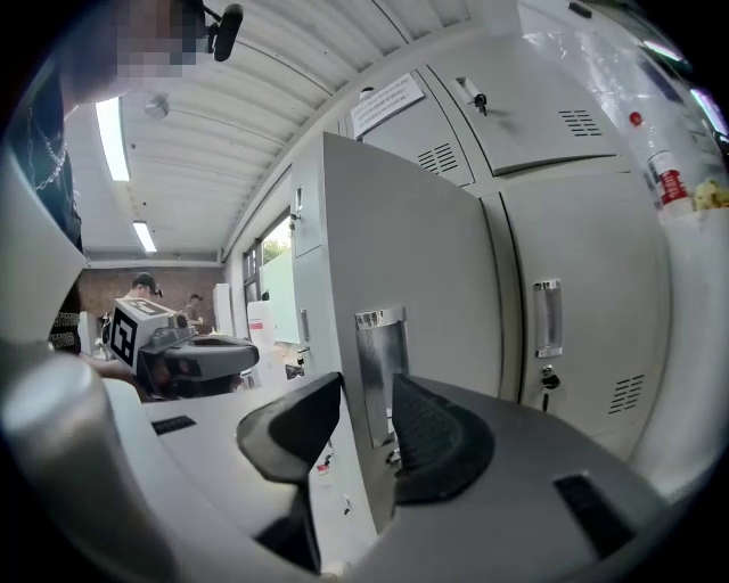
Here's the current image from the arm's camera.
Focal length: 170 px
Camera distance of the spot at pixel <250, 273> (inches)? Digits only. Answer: 134.5
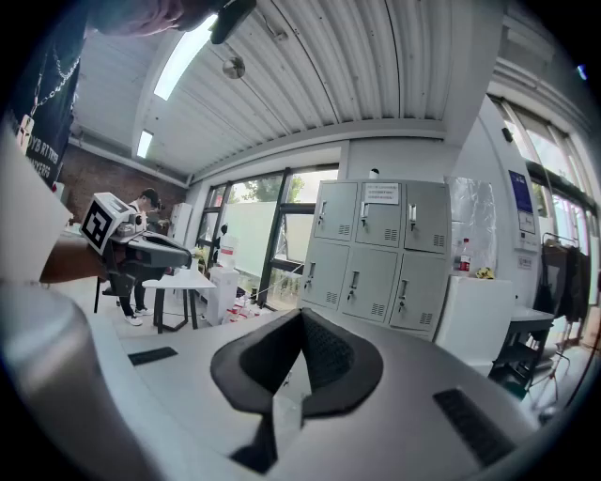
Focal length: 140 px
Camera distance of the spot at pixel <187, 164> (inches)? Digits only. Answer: 115.9
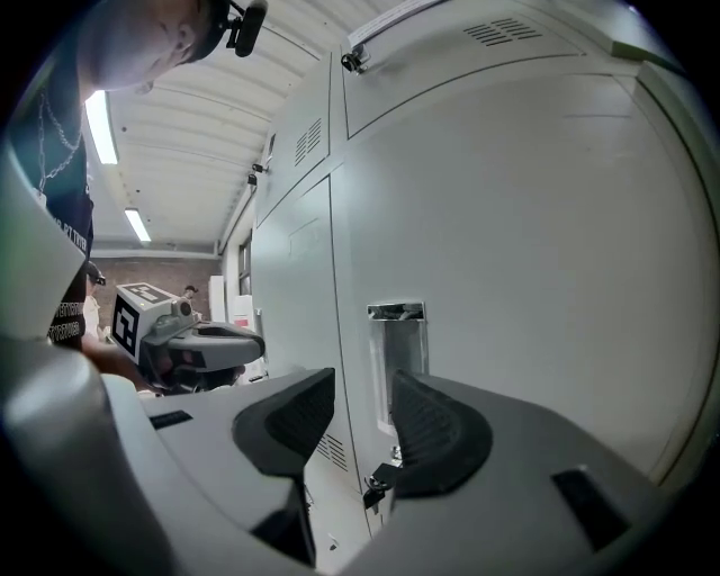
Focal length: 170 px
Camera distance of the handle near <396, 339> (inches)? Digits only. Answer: 4.6
